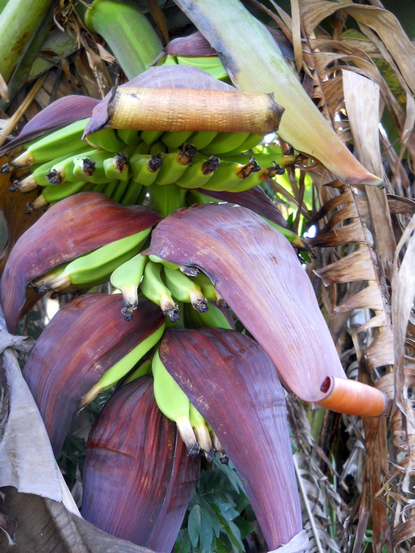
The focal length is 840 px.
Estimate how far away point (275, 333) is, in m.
0.658
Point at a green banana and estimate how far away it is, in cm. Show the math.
Location: (173, 403)
Opposite edges: (153, 356), (196, 454)
Span in the image = sqrt((196 - 153)**2 + (454 - 356)**2) = 107 px
Actual span ~ 9.2 cm
Depth = focal length * actual span / span in the image = 840 * 9.2 / 107 = 72.2 cm
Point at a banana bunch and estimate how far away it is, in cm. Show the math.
Location: (93, 265)
Opposite edges: (38, 290), (150, 231)
Span in the image = sqrt((150 - 38)**2 + (290 - 231)**2) = 127 px
Actual span ~ 11.9 cm
Depth = focal length * actual span / span in the image = 840 * 11.9 / 127 = 78.7 cm
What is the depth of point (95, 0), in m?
0.954
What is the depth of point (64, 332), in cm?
75.8
